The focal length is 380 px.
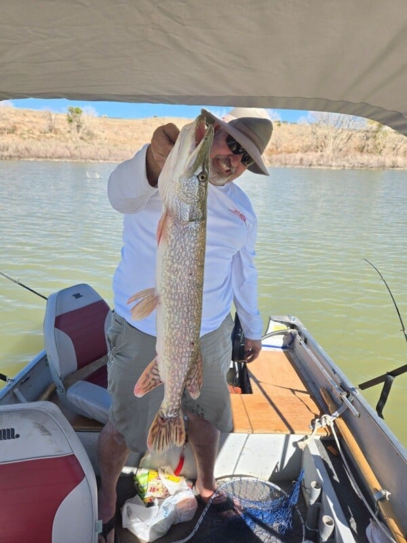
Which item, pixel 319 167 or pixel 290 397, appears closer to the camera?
pixel 290 397

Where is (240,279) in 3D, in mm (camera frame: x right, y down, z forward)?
(236, 50, 2396)

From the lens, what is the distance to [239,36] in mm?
1372

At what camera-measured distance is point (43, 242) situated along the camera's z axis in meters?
11.3

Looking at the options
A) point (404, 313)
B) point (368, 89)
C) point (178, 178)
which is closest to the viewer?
point (178, 178)

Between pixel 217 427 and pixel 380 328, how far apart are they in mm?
5736

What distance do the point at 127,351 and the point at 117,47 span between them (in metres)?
1.37

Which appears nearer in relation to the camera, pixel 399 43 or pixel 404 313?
pixel 399 43

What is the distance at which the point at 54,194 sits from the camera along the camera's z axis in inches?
718

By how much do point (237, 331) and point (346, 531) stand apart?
1549mm

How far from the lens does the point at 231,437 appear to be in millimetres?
2633

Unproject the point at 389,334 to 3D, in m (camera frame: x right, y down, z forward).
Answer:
(3.35, 1.14, 6.77)

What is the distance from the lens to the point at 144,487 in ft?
8.14

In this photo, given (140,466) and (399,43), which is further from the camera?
(140,466)

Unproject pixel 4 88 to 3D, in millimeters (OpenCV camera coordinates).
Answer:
(-1111, -1020, 2094)

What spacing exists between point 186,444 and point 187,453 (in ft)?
0.31

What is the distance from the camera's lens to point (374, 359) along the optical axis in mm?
6035

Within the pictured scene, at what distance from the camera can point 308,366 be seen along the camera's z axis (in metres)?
3.51

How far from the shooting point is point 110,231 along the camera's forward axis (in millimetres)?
12820

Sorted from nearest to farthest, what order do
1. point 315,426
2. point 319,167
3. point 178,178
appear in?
1. point 178,178
2. point 315,426
3. point 319,167

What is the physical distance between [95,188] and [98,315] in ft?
61.0

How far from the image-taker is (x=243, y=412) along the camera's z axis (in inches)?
113

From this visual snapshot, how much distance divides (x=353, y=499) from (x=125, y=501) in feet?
4.70
